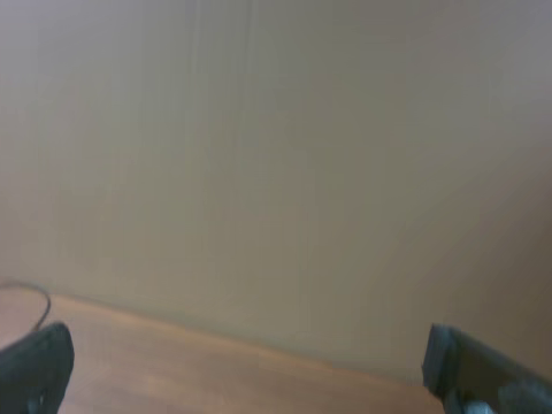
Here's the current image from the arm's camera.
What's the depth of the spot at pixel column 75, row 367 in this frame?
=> Close to 56.9 centimeters.
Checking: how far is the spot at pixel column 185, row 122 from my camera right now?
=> Around 62.6 centimeters.
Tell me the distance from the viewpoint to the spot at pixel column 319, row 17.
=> 54.8 centimeters.
